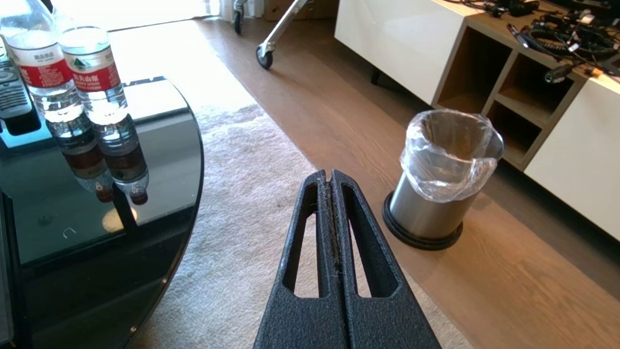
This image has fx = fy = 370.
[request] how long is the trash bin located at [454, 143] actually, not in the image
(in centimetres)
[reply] 36.6 centimetres.
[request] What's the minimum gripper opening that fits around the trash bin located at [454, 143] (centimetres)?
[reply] 18.6 centimetres.
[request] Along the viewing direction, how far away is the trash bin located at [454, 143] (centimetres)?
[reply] 95.5 centimetres.
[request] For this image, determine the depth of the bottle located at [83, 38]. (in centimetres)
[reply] 48.9 centimetres.
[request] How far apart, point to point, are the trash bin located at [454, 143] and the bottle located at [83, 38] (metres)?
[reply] 0.835 metres.
